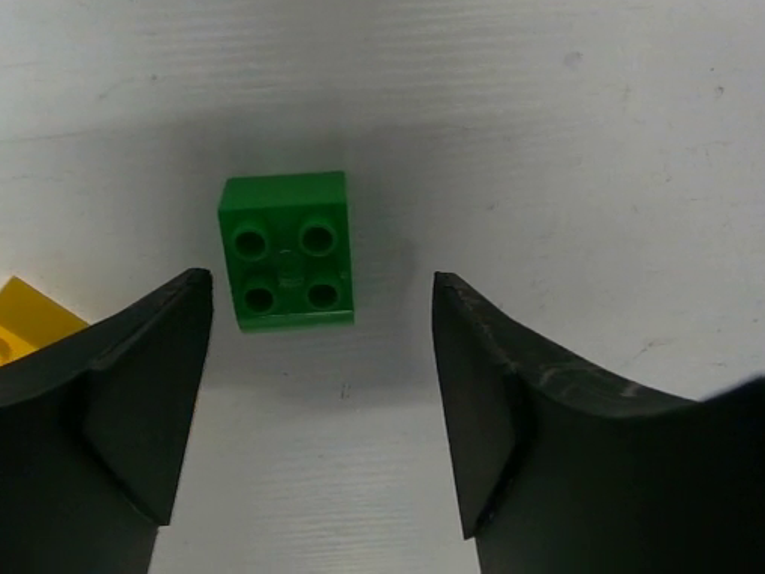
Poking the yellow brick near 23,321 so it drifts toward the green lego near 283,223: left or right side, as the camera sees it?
left
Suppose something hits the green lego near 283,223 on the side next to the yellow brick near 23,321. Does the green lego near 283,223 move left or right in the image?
right
